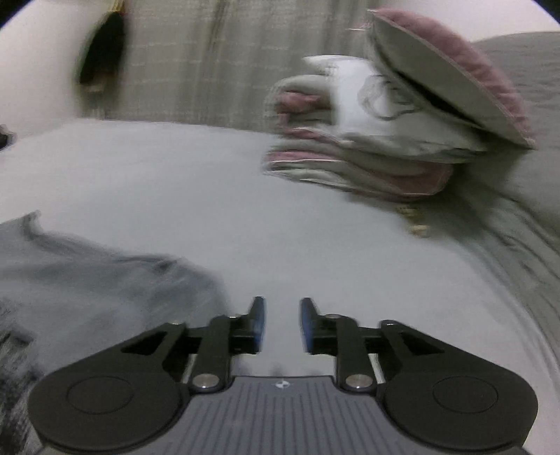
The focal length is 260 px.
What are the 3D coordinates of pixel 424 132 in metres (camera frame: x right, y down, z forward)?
(0.314, -0.245, 0.473)

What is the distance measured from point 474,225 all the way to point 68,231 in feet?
2.621

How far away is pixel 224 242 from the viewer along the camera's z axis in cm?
36.0

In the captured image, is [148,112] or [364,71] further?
[148,112]

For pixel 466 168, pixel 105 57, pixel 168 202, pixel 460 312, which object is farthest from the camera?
pixel 105 57

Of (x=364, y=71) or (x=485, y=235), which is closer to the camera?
(x=485, y=235)

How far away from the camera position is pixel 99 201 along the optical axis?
40.0cm

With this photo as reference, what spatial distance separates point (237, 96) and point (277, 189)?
1830 millimetres

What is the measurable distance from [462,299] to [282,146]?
1.838 ft

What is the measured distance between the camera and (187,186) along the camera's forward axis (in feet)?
1.672

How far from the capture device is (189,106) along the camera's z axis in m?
1.987

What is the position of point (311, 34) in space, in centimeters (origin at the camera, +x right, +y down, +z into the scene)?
(24.5, -174.9, 163.8)

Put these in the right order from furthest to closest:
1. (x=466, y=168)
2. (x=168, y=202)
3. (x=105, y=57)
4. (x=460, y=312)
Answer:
(x=105, y=57), (x=466, y=168), (x=168, y=202), (x=460, y=312)

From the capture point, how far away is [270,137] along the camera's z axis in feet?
3.762

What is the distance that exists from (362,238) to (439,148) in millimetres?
298

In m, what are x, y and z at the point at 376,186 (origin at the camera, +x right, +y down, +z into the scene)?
(0.238, -0.145, 0.618)

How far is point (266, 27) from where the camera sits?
1614 mm

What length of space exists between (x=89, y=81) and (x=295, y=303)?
2731mm

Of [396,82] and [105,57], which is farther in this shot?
[105,57]

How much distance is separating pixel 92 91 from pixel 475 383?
9.361 ft

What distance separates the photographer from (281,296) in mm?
284

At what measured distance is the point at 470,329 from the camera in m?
0.266

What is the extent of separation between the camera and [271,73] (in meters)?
1.840
